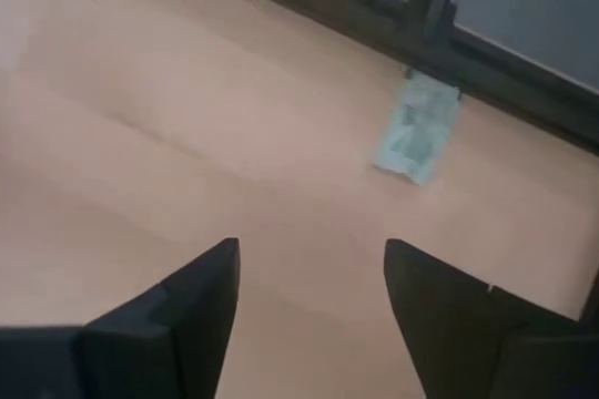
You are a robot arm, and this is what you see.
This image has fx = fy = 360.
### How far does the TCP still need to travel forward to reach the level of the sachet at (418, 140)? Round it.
It's 10 centimeters.

